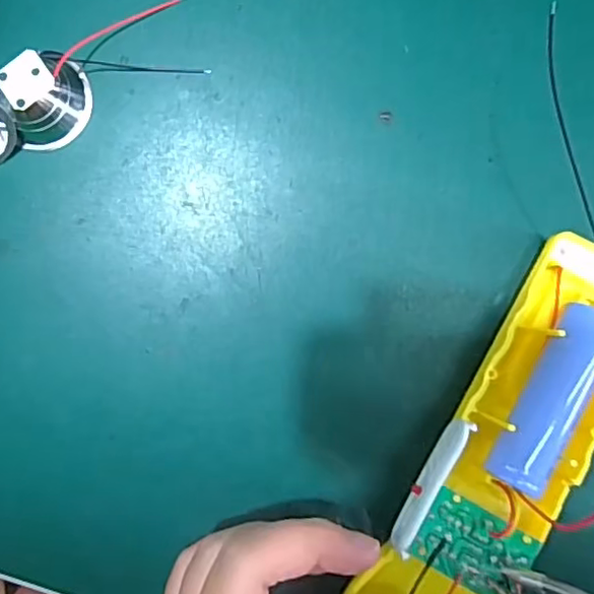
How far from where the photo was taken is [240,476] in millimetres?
248

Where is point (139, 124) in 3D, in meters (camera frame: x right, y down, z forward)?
(-0.068, -0.075, 0.243)

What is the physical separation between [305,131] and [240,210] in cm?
4.3

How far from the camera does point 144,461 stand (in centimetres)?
25.0

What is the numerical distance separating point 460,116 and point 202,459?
6.82 inches

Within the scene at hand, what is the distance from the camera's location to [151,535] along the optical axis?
24.7 centimetres

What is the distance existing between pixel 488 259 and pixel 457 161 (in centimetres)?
4.0

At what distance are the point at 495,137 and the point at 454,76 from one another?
30mm

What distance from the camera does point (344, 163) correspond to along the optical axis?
24.7 cm

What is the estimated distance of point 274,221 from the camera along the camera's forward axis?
247 mm

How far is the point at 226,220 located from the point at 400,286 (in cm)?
7.5

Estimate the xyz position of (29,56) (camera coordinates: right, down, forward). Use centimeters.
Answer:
(-10.6, -9.6, 21.2)

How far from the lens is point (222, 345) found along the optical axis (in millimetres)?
248

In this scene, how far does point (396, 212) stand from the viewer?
0.250 m

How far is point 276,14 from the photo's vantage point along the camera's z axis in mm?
242

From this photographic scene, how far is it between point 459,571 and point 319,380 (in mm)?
77

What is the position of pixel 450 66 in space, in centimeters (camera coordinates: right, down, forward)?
(6.1, -9.6, 24.8)

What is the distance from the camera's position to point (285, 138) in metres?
0.246
